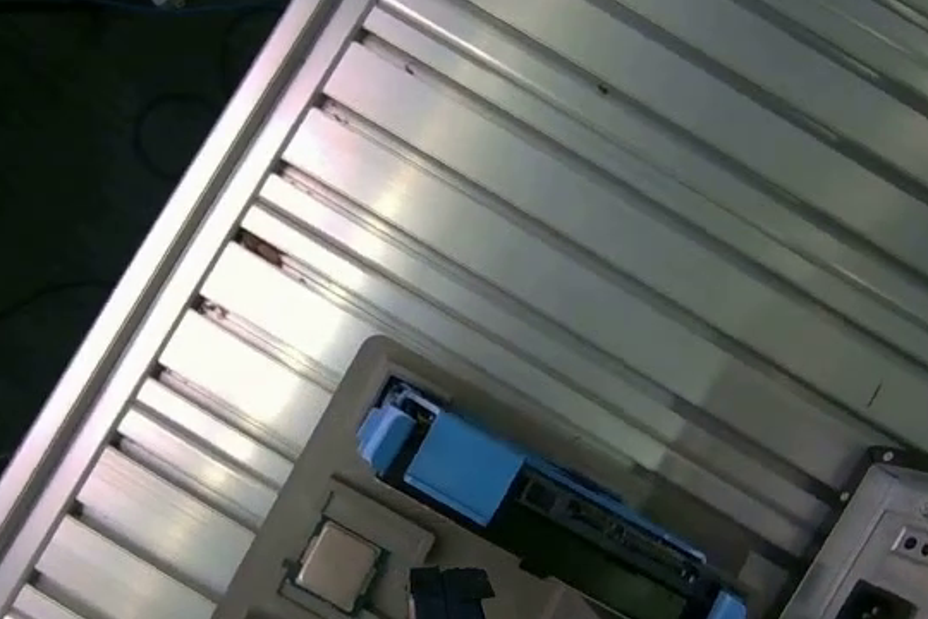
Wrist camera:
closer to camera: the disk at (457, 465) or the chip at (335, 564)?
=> That's the disk.
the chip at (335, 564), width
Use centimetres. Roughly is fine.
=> About 3cm across.
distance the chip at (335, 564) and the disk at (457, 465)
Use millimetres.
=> Around 164mm.
